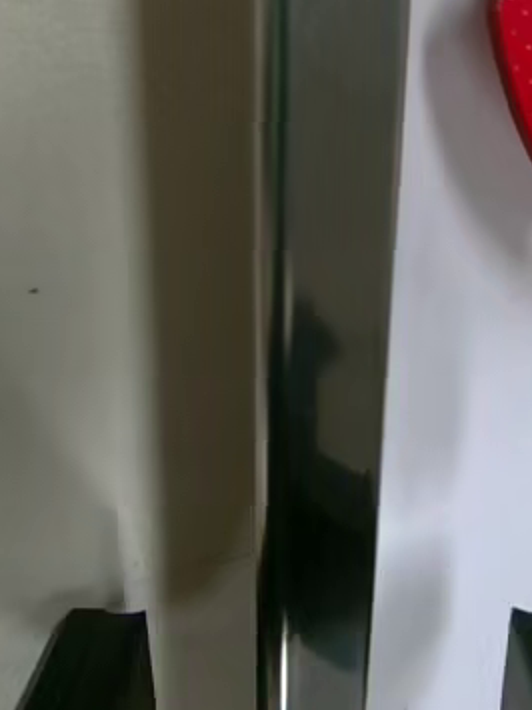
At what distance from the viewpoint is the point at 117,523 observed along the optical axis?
0.351ft

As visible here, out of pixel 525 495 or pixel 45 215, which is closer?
pixel 45 215

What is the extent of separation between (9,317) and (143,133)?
2.5 cm

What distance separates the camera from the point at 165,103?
0.084 metres

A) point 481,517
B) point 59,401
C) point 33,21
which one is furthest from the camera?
point 481,517

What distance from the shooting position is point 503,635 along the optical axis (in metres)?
0.144

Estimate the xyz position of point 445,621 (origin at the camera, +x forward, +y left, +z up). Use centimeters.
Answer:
(13.8, -3.0, -4.5)

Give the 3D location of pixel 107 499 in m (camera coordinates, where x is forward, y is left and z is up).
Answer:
(0.105, 0.020, -0.018)

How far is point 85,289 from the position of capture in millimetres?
91

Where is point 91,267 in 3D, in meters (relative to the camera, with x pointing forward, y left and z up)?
(0.090, 0.020, 0.010)

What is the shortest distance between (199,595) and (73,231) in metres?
0.057

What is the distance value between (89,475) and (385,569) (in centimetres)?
5.1

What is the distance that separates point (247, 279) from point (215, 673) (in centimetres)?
6.3

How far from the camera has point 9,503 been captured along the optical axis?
0.101m

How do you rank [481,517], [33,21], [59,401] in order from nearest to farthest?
[33,21] < [59,401] < [481,517]

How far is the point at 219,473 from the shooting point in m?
0.109

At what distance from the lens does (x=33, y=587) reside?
0.106 metres

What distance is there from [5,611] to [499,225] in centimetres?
8.1

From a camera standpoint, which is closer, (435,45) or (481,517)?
(435,45)

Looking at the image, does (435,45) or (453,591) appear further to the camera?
(453,591)

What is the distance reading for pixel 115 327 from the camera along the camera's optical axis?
0.309ft

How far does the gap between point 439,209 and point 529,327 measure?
0.026 m

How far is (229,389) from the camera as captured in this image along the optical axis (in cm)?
10.3
